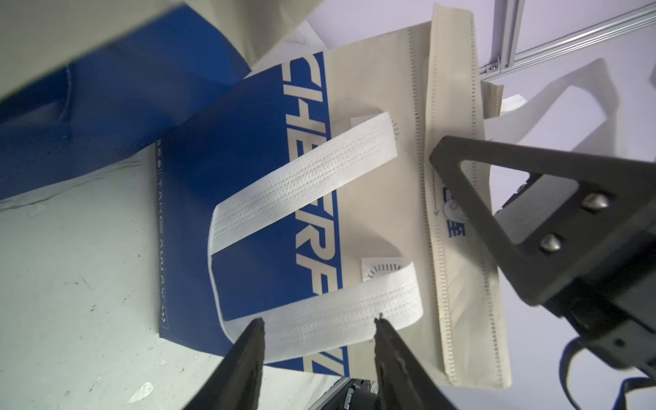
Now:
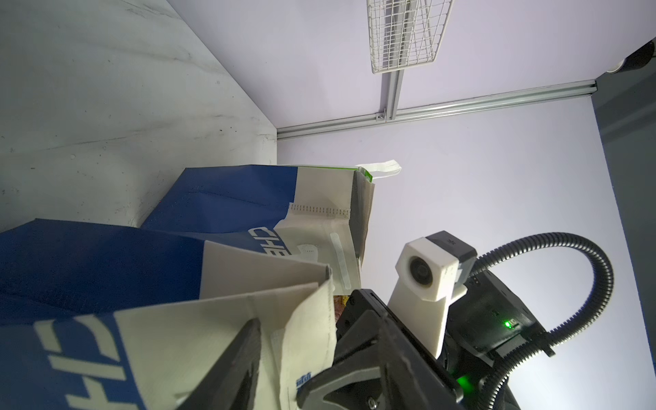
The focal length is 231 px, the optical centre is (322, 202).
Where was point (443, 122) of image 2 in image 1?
[591, 52]
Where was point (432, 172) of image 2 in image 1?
[575, 119]
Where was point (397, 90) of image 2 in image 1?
[516, 22]
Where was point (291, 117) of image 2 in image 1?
hidden
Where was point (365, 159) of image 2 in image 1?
hidden
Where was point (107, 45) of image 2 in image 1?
hidden
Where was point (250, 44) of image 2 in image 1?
[351, 20]
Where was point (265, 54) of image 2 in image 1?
[364, 27]
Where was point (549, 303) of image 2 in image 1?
out of view
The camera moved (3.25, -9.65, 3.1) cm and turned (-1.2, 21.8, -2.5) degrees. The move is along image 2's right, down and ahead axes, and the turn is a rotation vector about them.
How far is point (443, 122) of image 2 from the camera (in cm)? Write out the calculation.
Match in image 1: (591, 52)
Lens distortion: small, but non-square pixels can throw off triangulation
Depth by eye ≈ 74.4 cm
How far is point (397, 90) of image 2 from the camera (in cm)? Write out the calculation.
Match in image 1: (516, 22)
Lens distortion: small, but non-square pixels can throw off triangulation
Depth by eye ≈ 61.6 cm
